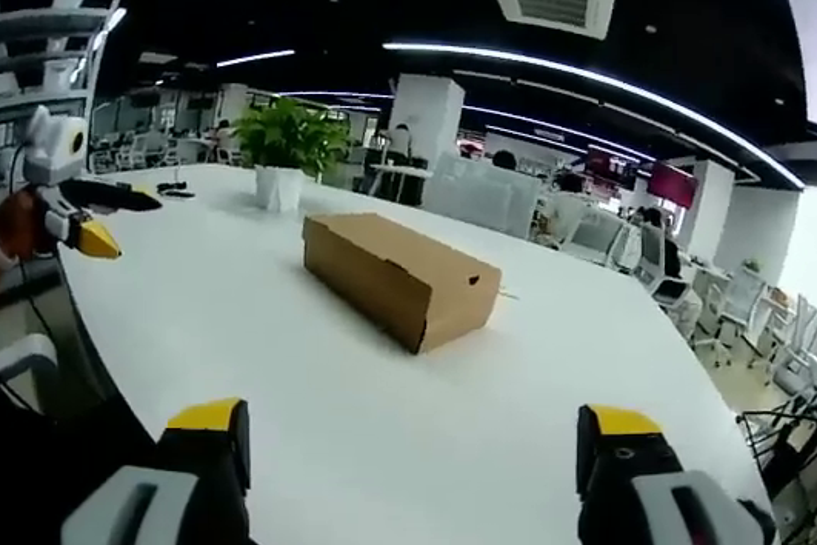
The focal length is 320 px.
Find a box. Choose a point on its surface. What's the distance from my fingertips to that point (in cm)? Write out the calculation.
Where the fingertips would meet: pixel (425, 394), depth ≈ 12.8 cm
Box: pixel (423, 290), depth ≈ 35.4 cm
Ahead = object depth - fingertip depth = 35.4 - 12.8 = 22.6 cm
Right of the fingertips ≈ 1.7 cm
Down from the fingertips ≈ -2.5 cm
Distance = √(ahead² + right² + down²) = √(22.6² + 1.7² + (-2.5)²) = 22.8 cm
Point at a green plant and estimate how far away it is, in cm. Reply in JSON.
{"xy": [282, 136], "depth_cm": 78.8}
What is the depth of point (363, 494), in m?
0.196
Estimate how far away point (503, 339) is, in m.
0.454
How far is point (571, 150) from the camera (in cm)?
505.0
